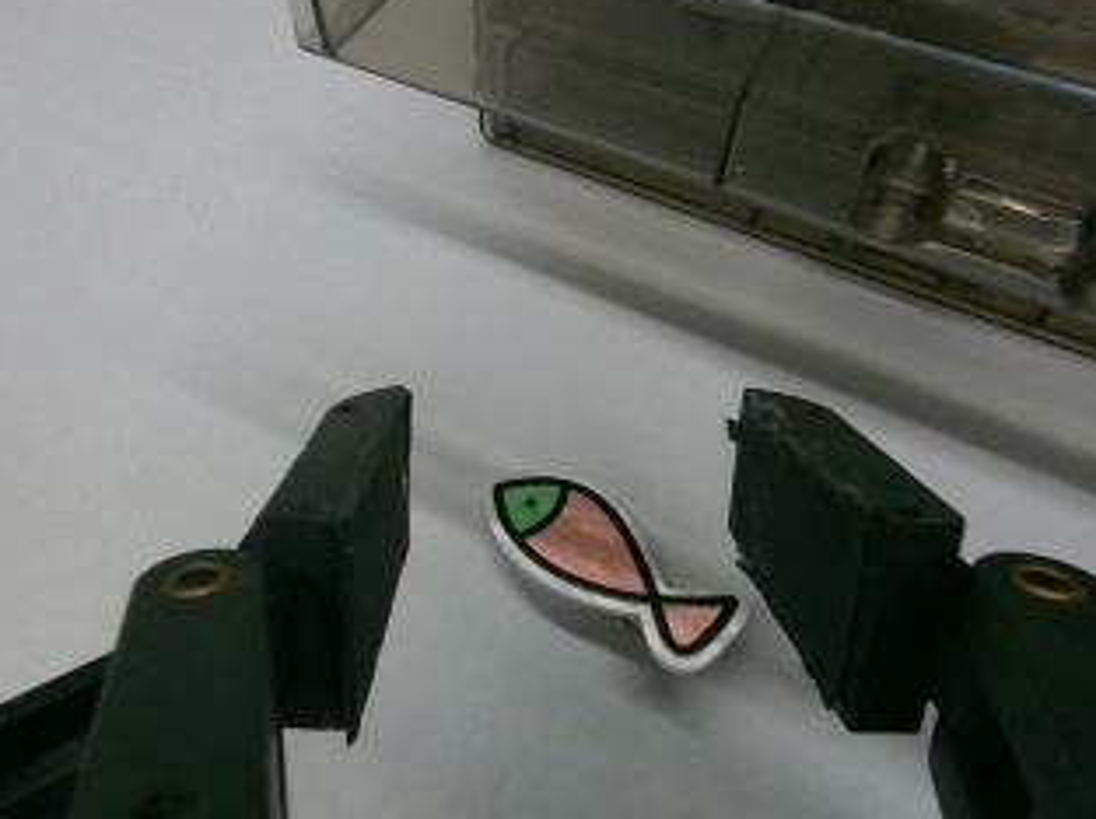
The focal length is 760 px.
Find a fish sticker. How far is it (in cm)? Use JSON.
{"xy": [572, 540], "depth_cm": 15.0}
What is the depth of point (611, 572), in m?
0.14
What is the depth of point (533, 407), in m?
0.17
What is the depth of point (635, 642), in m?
0.15
